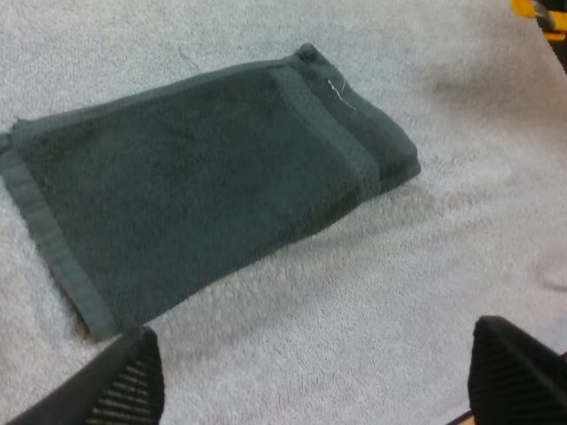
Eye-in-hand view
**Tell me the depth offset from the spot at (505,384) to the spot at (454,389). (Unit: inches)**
12.3 in

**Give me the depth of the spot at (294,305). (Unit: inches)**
14.3 in

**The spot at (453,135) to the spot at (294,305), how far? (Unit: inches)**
9.7 in

